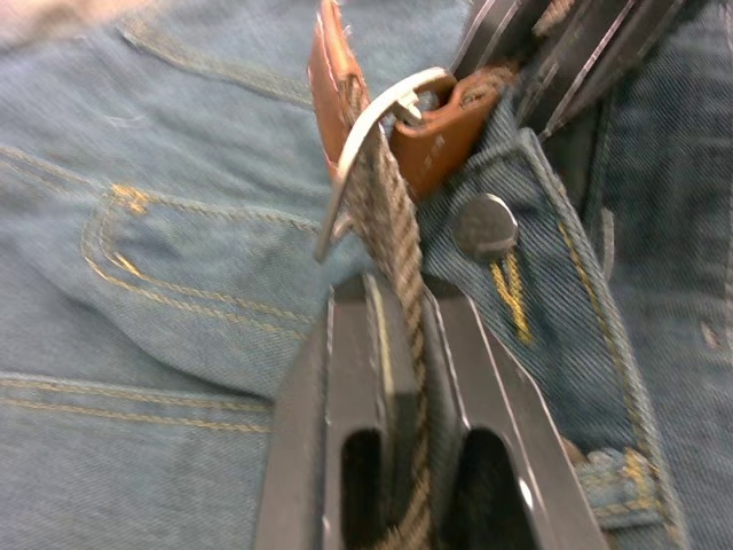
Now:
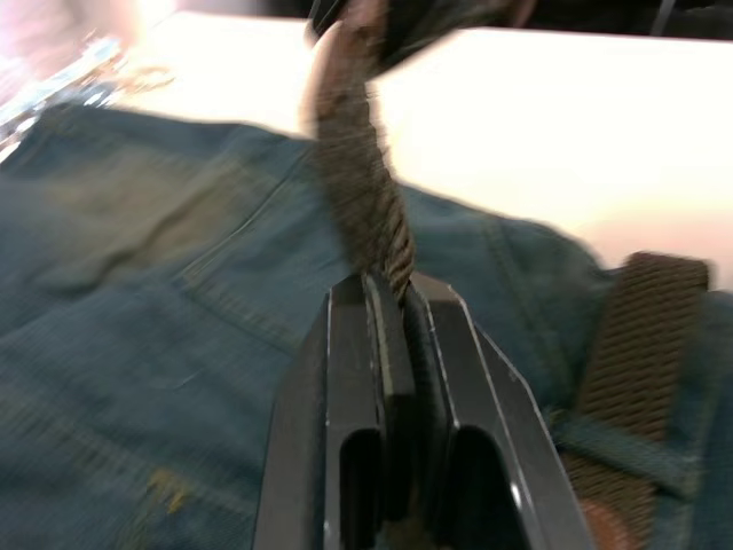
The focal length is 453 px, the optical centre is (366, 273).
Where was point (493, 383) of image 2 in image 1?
on the gripper
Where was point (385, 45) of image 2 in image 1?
moved
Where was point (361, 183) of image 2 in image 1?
moved
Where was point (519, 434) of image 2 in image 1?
on the gripper
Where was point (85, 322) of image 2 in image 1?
[21, 76]
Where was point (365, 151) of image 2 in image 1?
moved
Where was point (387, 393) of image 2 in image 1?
on the gripper
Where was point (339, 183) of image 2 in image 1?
moved
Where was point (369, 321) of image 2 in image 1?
on the gripper
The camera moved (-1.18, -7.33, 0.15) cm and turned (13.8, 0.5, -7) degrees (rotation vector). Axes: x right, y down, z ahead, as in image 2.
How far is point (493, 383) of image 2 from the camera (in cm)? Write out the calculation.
Same point in image 1: it moves with the camera, so can't triangulate
Estimated depth ≈ 6.2 cm
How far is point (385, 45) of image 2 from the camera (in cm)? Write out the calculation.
Same point in image 1: it moved, so can't triangulate
Estimated depth ≈ 10.7 cm
